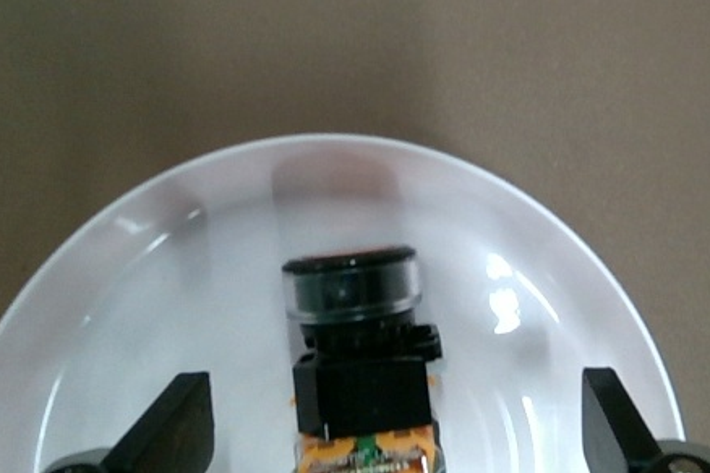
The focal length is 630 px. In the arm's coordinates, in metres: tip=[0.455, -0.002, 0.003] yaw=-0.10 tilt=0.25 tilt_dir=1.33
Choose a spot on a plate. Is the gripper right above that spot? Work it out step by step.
Plate: pixel (166, 289)
Spot straight below the gripper: (396, 382)
Offset right in the picture ~ -0.063 m
Offset up in the picture ~ 0.024 m
Picture right, in the arm's axes = (cos(yaw), sin(yaw)) = (cos(-0.10), sin(-0.10)) = (0.995, -0.100)
Picture up, in the arm's axes = (-sin(yaw), cos(yaw)) = (0.100, 0.995)
Move = offset right * picture right + offset up * picture up = -0.063 * (0.995, -0.100) + 0.024 * (0.100, 0.995) = (-0.060, 0.030) m
Goal = tip + move = (0.455, -0.002) + (-0.060, 0.030) = (0.395, 0.028) m
Distance to move = sqrt((-0.060)**2 + 0.030**2) = 0.067 m
Lined up (within 0.02 m)? 0.067 >= 0.02, so no
